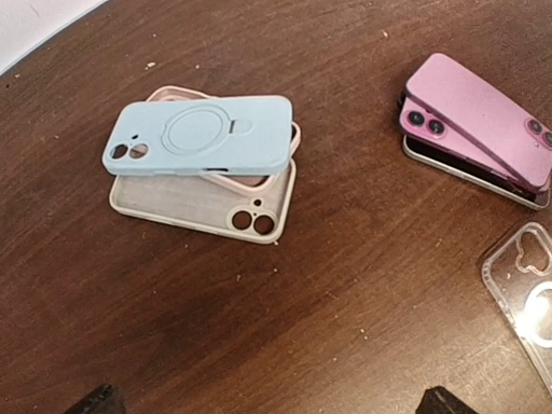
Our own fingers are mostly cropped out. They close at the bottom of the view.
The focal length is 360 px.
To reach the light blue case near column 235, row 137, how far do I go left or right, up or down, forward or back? Left: 0.028 m, up: 0.037 m, forward: 0.206 m
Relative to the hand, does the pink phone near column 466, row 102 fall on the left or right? Right
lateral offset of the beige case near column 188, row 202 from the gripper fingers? Left: 0.068 m
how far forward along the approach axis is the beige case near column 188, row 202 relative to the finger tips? About 0.209 m
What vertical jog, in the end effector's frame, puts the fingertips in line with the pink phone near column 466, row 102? Up: 0.072 m
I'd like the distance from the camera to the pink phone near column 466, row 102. About 0.266 m
